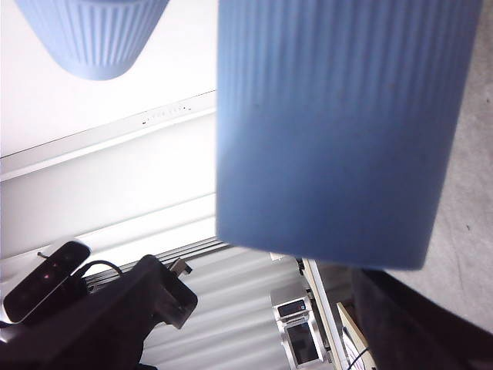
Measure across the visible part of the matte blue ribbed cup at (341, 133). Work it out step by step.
Physical size ~ 6.4 cm
Endpoints: (217, 132), (453, 134)
Size in the image = sqrt((453 - 217)**2 + (134 - 132)**2) = 236 px
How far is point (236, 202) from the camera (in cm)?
9.7
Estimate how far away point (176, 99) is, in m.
2.026
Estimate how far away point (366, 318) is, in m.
0.110
